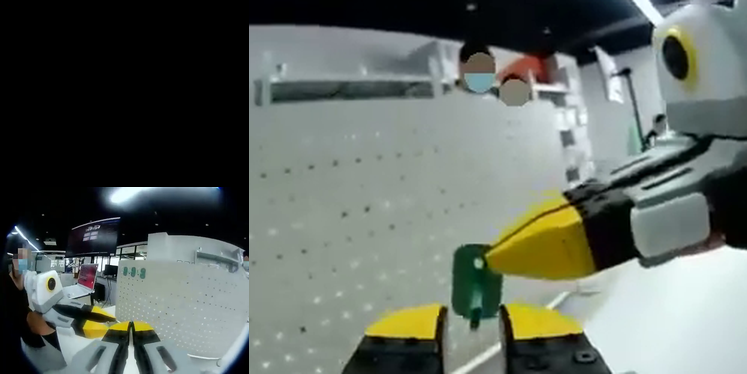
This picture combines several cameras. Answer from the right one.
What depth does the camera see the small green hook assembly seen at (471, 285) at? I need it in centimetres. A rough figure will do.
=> About 14 centimetres from the camera.
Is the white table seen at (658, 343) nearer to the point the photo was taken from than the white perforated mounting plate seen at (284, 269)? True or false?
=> False.
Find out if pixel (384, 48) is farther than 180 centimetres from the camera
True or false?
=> True.
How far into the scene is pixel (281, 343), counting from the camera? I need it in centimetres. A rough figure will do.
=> 23 centimetres from the camera.
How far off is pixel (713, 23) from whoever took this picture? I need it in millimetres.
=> Depth: 99 millimetres.
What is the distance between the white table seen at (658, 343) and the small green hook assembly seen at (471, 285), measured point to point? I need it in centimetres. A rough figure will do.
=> Just about 37 centimetres.
